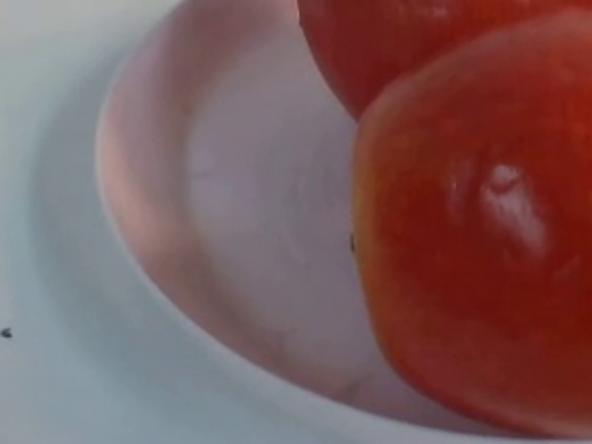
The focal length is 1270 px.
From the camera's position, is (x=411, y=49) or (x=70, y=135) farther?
(x=70, y=135)

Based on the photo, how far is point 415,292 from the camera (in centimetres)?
22.5

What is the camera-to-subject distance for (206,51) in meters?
0.338

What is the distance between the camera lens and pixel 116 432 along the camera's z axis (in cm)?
26.1

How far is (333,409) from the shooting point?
0.246 m

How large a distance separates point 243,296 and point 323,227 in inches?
1.16

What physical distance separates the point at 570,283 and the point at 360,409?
0.068 meters

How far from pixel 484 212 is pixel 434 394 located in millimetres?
44

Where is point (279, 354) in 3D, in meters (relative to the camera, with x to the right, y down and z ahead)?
(-0.004, 0.029, 0.275)

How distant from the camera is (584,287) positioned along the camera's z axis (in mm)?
209

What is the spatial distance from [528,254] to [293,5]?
164 mm

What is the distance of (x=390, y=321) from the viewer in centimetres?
23.6

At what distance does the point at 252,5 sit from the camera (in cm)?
35.1

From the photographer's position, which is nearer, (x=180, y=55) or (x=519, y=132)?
(x=519, y=132)

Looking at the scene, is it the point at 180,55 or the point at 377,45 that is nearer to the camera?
the point at 377,45

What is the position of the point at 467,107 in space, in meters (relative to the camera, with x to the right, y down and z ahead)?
(0.030, -0.020, 0.221)

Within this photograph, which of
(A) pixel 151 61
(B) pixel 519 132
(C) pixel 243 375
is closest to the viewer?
(B) pixel 519 132

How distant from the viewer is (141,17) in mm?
366

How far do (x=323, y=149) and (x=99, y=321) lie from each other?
3.01 inches

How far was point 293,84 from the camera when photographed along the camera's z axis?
341 millimetres

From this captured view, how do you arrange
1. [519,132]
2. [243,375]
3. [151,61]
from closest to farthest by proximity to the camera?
[519,132], [243,375], [151,61]

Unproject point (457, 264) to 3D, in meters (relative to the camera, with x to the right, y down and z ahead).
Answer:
(0.027, 0.007, 0.218)

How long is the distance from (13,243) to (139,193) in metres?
0.032
